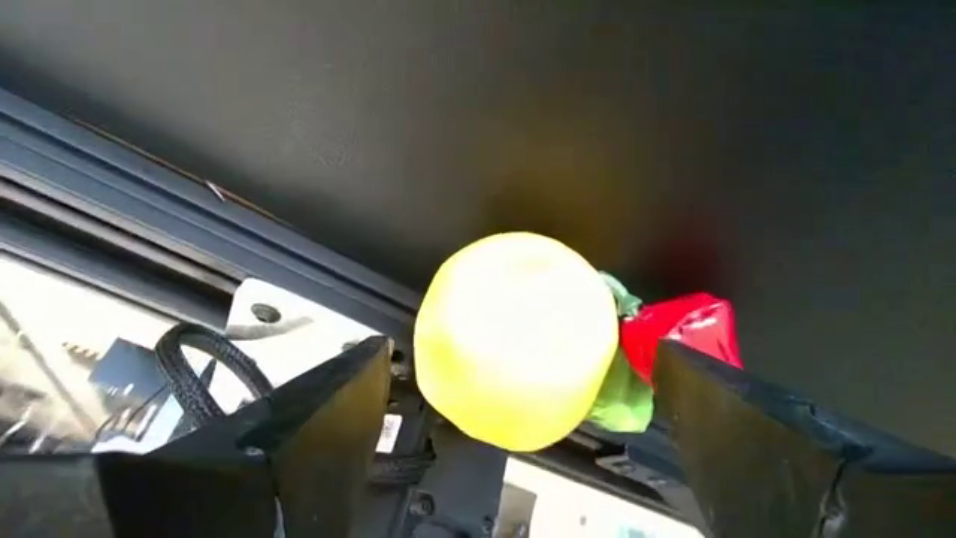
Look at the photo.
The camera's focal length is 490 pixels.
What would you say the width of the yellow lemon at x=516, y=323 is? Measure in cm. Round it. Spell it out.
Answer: Five centimetres
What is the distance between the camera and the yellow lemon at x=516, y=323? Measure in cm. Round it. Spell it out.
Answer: Eleven centimetres
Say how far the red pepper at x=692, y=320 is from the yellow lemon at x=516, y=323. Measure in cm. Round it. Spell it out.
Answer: Five centimetres
